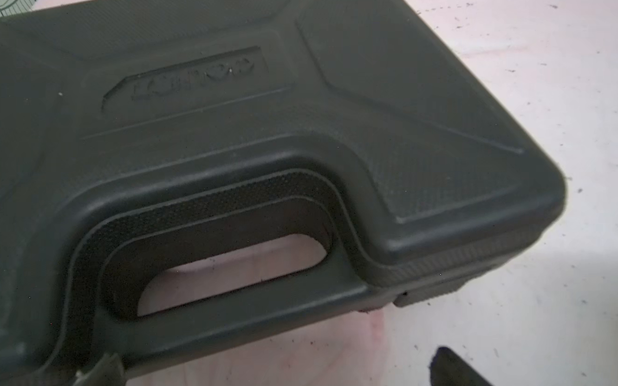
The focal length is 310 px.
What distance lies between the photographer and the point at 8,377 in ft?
0.251

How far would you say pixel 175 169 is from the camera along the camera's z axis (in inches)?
4.11

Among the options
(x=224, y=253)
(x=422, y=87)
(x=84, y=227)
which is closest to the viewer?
(x=84, y=227)

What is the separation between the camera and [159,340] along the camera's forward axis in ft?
0.315

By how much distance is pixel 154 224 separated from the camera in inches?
4.36

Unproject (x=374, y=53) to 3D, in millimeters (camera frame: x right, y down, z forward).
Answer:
(27, -55, 135)

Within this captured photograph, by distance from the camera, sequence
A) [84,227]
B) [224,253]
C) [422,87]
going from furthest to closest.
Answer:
1. [224,253]
2. [422,87]
3. [84,227]

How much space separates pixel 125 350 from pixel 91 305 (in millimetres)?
19

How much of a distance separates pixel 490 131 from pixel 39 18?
0.224 m

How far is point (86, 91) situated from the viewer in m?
0.124

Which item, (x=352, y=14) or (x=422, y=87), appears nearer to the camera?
(x=422, y=87)

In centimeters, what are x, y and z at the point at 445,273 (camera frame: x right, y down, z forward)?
(4.5, 2.5, 10.9)

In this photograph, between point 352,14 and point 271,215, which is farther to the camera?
point 352,14

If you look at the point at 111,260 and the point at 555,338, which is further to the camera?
the point at 555,338

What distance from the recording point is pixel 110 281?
0.359 feet

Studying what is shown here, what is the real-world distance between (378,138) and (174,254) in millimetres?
95

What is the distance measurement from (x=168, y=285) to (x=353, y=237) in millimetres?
97

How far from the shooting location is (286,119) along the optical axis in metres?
0.115

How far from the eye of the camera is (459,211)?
0.322 feet

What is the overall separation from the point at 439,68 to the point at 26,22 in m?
0.209

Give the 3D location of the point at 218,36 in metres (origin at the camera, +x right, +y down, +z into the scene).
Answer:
(-0.043, -0.069, 0.143)

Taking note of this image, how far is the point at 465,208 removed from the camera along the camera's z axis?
0.323 feet

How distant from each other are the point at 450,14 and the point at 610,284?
0.210 meters
